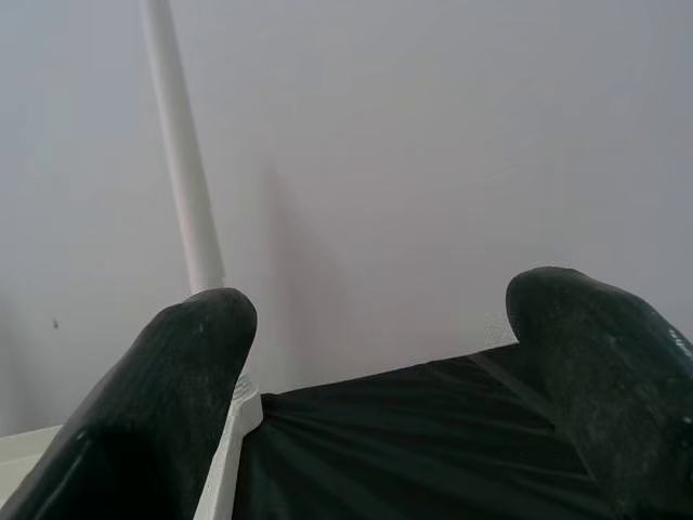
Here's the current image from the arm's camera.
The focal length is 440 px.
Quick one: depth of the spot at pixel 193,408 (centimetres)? approx. 7.0cm
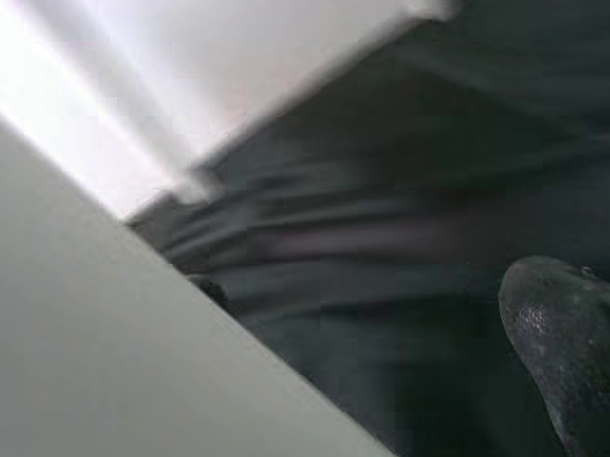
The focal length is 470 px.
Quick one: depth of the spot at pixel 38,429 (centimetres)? approx. 4.2cm
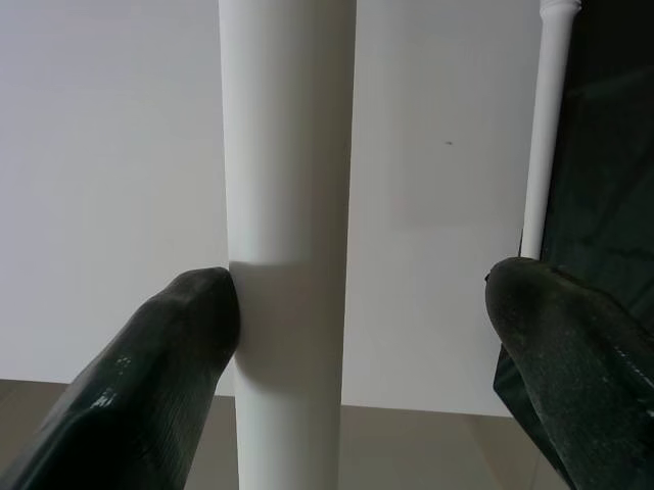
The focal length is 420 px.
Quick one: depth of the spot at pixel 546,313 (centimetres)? approx. 8.0cm
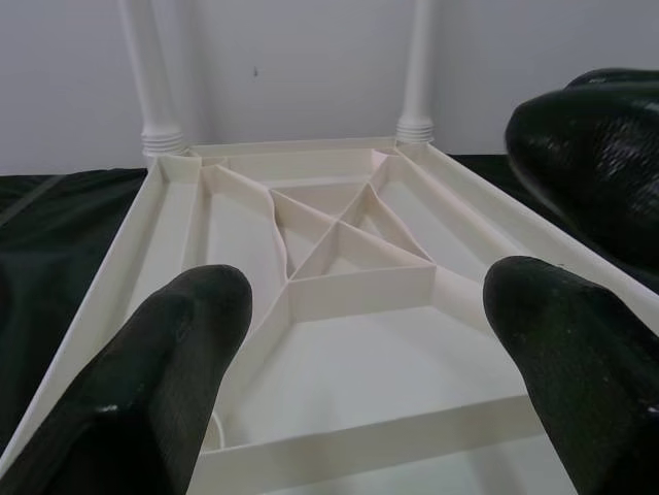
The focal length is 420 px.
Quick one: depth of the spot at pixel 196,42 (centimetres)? approx. 58.2cm
